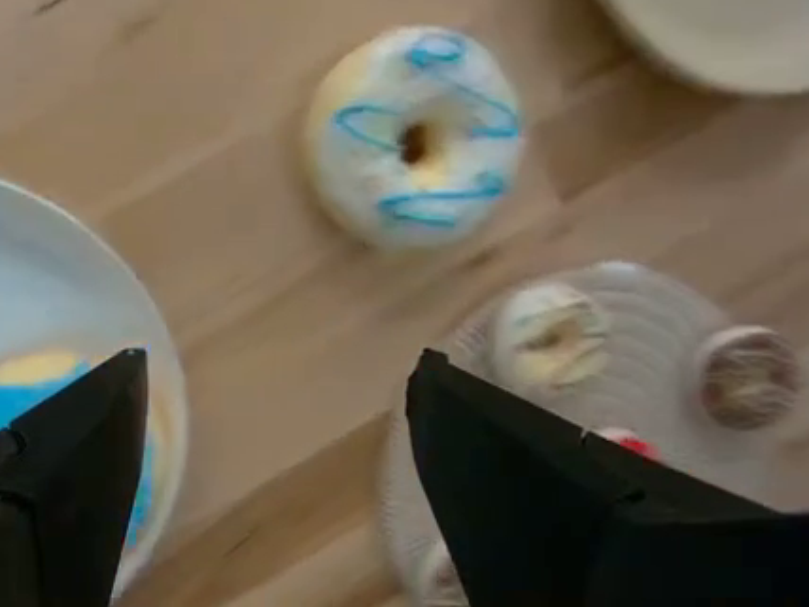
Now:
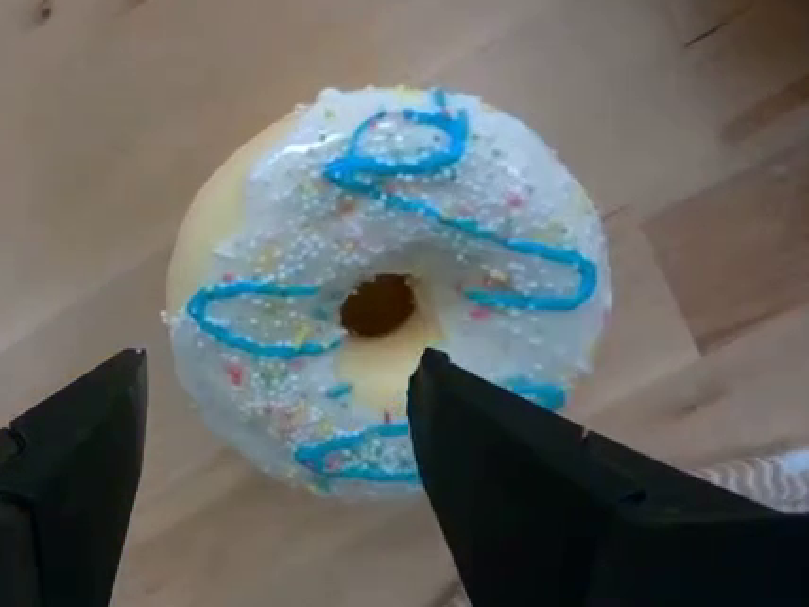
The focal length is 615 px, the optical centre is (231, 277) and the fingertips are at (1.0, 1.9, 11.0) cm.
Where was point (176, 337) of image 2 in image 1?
[323, 135]
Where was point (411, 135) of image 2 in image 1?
[442, 44]
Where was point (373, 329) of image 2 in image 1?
[410, 158]
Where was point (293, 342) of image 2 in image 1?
[384, 139]
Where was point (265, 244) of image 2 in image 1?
[376, 87]
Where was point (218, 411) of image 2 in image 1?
[342, 178]
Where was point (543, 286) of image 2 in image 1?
[497, 123]
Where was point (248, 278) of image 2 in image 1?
[368, 103]
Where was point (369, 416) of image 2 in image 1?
[414, 190]
